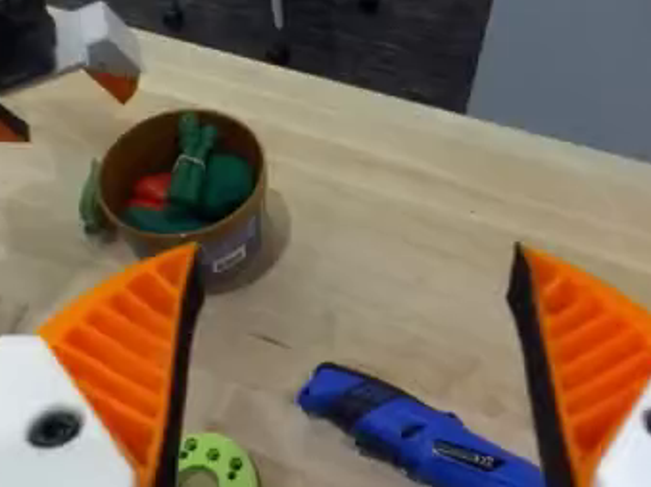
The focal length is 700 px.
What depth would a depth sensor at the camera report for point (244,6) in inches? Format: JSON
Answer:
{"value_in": 84.2}
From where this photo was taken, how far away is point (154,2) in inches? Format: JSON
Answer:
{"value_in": 85.2}
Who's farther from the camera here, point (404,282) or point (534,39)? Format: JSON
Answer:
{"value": "point (534,39)"}
